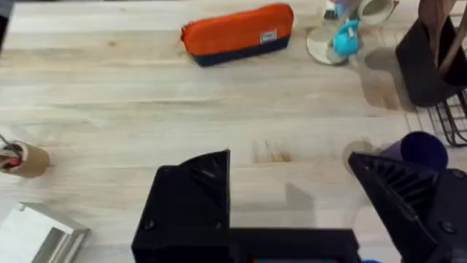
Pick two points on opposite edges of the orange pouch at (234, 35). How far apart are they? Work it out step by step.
True span: about 22.9 cm
Opposite edges: (185, 46), (292, 23)
Span in pixels = sqrt((292 - 185)^2 + (46 - 23)^2) = 109 px
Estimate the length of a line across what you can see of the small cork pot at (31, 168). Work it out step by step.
True span: about 5.5 cm
Opposite edges: (23, 176), (31, 145)
Span in pixels = sqrt((31 - 23)^2 + (176 - 145)^2) = 32 px
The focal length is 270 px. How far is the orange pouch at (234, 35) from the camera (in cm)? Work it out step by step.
Depth = focal length * true span / span in pixels = 270 * 22.9 / 109 = 56.7 cm
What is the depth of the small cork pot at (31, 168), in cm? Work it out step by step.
Depth = focal length * true span / span in pixels = 270 * 5.5 / 32 = 46.4 cm
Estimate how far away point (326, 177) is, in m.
0.51
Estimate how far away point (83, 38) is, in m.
0.61
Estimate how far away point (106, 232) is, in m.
0.48
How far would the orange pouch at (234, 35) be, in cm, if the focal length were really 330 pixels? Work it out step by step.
Depth = focal length * true span / span in pixels = 330 * 22.9 / 109 = 69.3 cm
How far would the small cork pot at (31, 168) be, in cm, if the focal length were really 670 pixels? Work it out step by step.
Depth = focal length * true span / span in pixels = 670 * 5.5 / 32 = 115.2 cm
